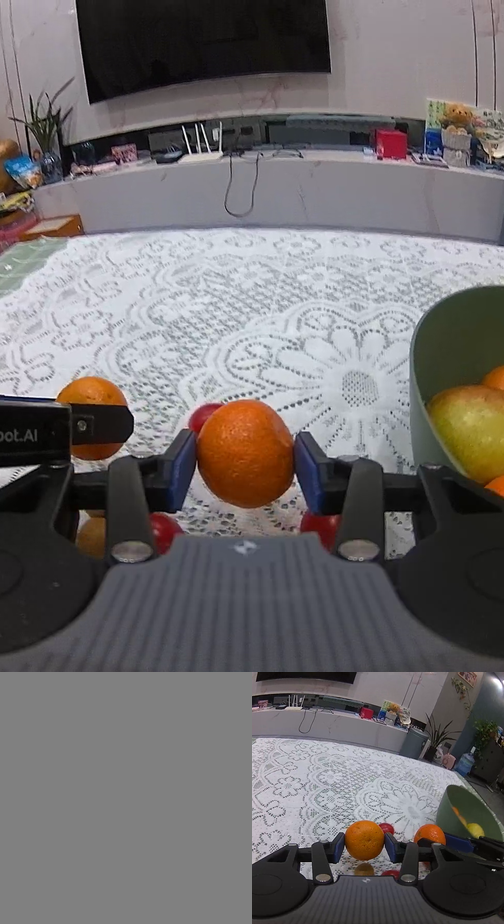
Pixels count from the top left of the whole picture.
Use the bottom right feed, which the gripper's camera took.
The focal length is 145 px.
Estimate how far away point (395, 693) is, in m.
1.461
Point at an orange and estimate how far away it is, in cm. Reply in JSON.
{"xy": [365, 840], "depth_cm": 13.6}
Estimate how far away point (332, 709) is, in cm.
151.5
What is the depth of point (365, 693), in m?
1.424
